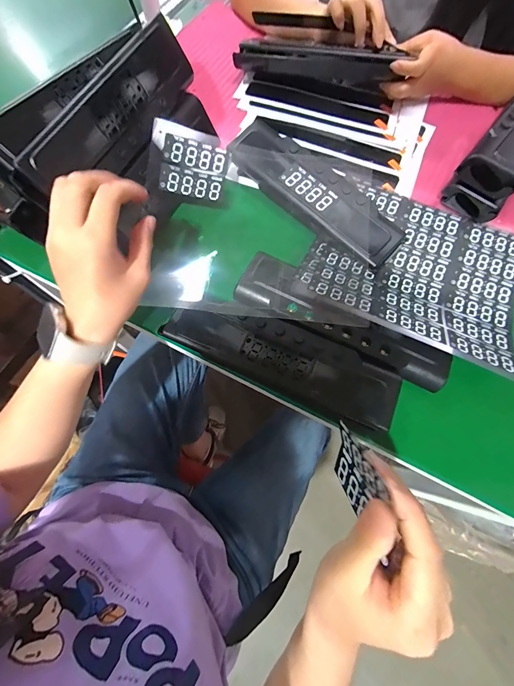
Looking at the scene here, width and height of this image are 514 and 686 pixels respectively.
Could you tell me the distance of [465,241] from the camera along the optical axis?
0.38m

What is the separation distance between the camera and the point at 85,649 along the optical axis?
7.33 inches

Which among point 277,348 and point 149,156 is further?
point 149,156

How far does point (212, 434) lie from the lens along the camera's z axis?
33.05 inches

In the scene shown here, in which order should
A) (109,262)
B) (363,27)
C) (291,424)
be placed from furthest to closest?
1. (291,424)
2. (363,27)
3. (109,262)

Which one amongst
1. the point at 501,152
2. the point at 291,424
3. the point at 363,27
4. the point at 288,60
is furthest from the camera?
the point at 291,424

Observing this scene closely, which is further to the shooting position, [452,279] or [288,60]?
[288,60]

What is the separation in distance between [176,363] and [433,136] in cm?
54.4

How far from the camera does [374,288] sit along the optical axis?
1.155ft

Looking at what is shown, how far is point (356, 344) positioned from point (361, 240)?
12.7cm

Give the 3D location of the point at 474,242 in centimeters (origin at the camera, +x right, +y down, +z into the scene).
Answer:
(28.1, -12.9, 38.1)

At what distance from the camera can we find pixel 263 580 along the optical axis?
44.2 cm

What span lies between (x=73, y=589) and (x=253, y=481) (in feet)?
1.08

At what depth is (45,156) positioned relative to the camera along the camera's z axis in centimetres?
28.2

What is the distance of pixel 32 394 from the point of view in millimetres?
286

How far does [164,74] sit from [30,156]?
18.5 cm

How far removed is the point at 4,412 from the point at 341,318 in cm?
35.5

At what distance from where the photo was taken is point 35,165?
0.917ft

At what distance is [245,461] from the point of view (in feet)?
1.80

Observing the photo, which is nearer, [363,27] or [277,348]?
[277,348]

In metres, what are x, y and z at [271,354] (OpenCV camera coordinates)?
(0.015, 0.012, 0.305)

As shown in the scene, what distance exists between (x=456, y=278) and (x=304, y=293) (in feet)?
0.67

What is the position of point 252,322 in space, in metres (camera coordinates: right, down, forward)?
(-0.004, -0.022, 0.315)
